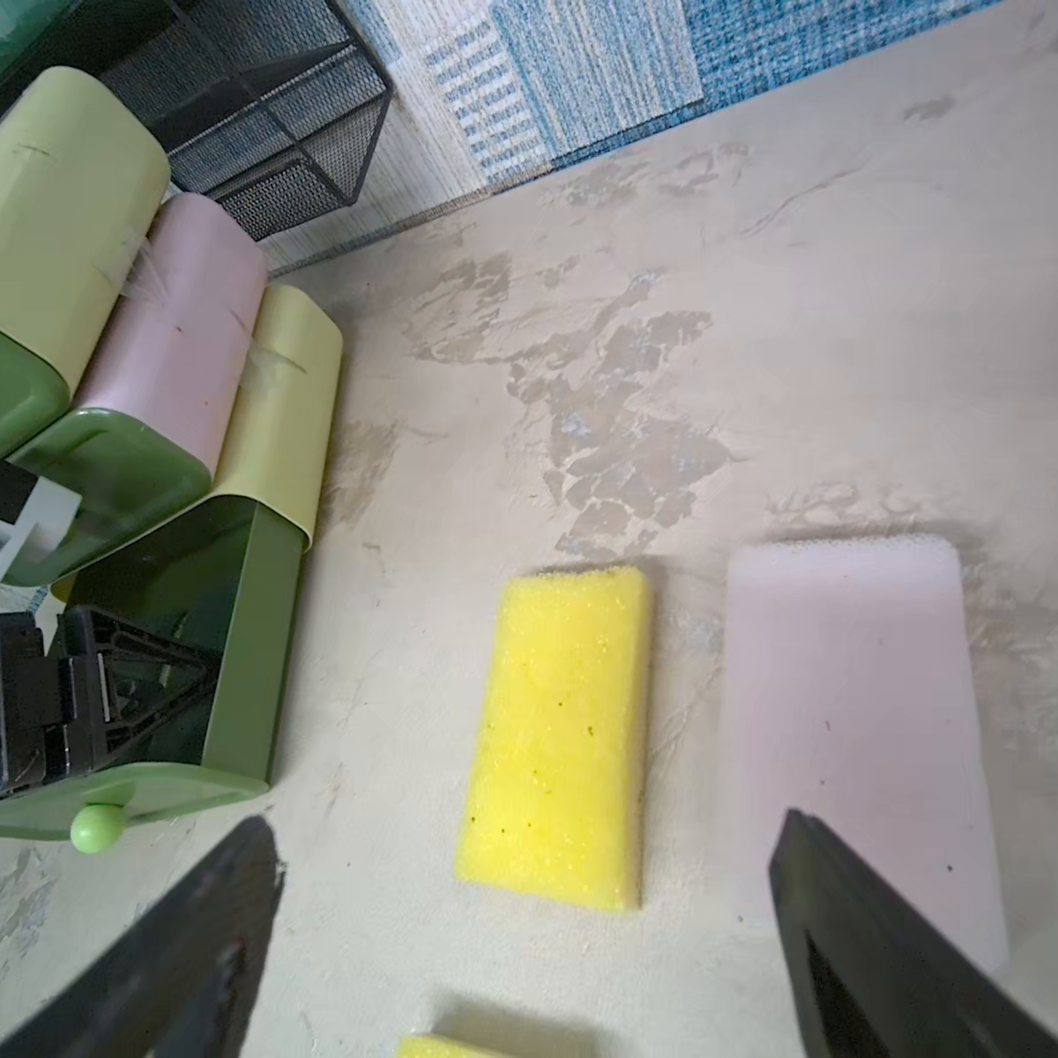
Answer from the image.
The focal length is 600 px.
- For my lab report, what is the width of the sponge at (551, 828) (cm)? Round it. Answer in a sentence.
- Width-wise, the sponge at (551, 828) comes in at 7 centimeters.
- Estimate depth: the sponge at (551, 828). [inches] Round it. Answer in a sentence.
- The sponge at (551, 828) appears at a camera distance of 9 inches.
